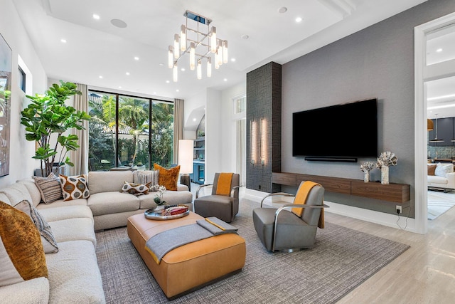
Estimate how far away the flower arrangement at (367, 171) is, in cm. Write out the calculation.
Edge pixels: (371, 161), (364, 182)
Actual size ≈ 36.1 cm
Apparent size = √((371 - 364)² + (182 - 161)²) = 22 px
Focal length ≈ 220 px
Depth = focal length × actual size / apparent size = 220 × 36.1 / 22 = 361.0 cm
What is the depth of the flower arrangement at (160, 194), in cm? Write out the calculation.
Edge pixels: (160, 185), (159, 205)
Actual size ≈ 27.4 cm
Apparent size = √((160 - 159)² + (205 - 185)²) = 20 px
Depth = focal length × actual size / apparent size = 220 × 27.4 / 20 = 301.4 cm
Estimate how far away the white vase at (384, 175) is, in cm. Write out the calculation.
Edge pixels: (385, 165), (385, 184)
Actual size ≈ 29.4 cm
Apparent size = 184 - 165 = 19 px
Depth = focal length × actual size / apparent size = 220 × 29.4 / 19 = 340.4 cm
